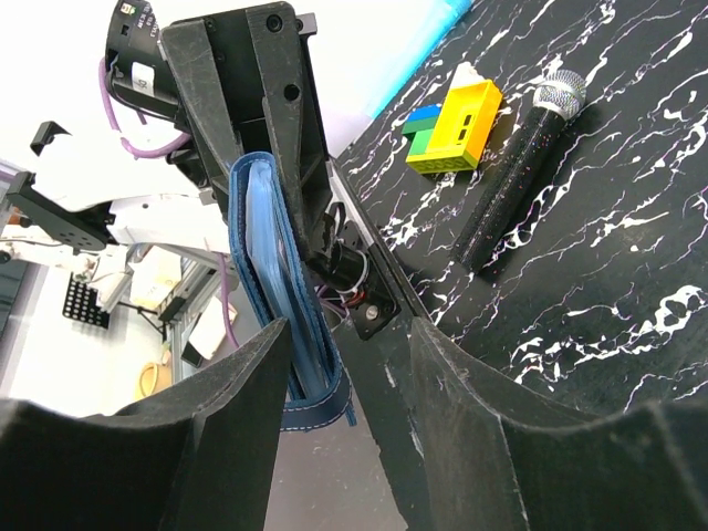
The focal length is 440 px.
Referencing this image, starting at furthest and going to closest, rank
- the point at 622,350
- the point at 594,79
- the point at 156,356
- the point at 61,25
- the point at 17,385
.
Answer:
the point at 156,356
the point at 17,385
the point at 61,25
the point at 594,79
the point at 622,350

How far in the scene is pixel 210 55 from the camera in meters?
0.200

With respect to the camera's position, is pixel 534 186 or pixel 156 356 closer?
pixel 534 186

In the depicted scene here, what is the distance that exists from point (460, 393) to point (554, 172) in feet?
1.439

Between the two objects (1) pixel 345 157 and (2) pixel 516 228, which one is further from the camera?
(1) pixel 345 157

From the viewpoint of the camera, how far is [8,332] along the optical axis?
2237 millimetres

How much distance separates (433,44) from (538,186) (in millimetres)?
369

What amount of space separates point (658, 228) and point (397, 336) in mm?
291

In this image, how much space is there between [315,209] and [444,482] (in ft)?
0.537

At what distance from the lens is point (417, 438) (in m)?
0.460

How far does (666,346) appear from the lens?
33.3cm

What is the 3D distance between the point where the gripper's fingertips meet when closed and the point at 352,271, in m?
0.431

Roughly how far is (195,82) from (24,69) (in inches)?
27.91

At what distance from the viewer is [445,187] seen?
0.566m

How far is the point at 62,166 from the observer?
1.340 feet

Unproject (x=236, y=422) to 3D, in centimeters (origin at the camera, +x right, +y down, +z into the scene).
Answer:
(-2.2, 2.9, 8.2)

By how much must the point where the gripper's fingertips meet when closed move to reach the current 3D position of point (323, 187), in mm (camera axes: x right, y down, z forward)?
(-16, -67, 98)

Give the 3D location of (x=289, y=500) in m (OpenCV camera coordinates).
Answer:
(-0.086, 0.303, 0.565)

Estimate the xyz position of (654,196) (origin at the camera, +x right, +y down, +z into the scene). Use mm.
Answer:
(264, -65, 378)

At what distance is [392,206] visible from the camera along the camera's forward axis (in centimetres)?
62.7

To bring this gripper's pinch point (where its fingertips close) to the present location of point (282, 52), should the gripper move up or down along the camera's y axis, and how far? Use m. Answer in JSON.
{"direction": "up", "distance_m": 0.122}

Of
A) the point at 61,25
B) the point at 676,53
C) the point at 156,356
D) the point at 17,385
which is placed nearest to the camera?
the point at 676,53

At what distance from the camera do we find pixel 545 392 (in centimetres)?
38.4

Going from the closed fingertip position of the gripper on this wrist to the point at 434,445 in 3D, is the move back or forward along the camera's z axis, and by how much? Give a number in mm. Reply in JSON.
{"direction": "back", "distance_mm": 41}

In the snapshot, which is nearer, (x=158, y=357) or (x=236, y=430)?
(x=236, y=430)

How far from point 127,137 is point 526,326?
16.16 inches

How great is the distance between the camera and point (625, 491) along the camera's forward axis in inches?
1.51
